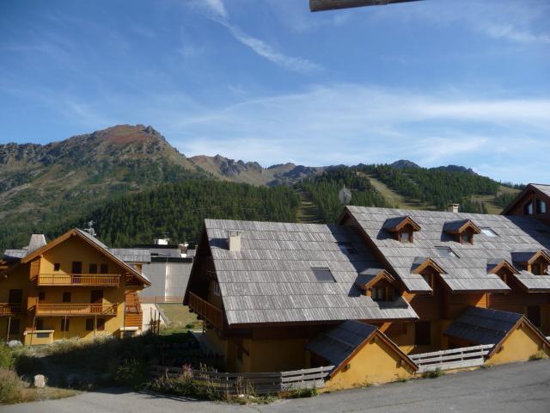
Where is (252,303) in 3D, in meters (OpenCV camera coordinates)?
(-1.13, 4.80, 20.58)

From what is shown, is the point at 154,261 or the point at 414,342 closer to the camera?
the point at 414,342

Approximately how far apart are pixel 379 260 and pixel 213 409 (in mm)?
13869

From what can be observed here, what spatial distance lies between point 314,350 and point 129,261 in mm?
30853

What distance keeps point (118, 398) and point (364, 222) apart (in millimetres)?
18022

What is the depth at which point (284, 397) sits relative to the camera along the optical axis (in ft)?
58.6

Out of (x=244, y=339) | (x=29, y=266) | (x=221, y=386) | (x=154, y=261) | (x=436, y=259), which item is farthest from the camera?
(x=154, y=261)

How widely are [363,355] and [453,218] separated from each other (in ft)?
54.6

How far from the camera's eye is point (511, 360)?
21.7m

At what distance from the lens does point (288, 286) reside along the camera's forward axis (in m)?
22.4

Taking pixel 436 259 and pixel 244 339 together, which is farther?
pixel 436 259

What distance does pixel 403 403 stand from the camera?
1638 centimetres

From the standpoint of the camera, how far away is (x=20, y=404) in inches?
719

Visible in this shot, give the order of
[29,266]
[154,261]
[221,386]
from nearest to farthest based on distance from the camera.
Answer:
[221,386] < [29,266] < [154,261]

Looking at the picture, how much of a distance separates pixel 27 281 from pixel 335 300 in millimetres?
26884

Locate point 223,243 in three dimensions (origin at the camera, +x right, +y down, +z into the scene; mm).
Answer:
(-3031, 2216, 24578)

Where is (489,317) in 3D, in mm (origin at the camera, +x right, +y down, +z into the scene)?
(12073, 6267, 23344)

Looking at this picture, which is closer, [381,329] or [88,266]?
[381,329]

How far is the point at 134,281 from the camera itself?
36.6 m

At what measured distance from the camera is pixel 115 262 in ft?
116

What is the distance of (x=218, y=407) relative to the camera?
1688 centimetres

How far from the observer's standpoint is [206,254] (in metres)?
29.1

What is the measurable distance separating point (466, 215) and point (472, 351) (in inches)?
549
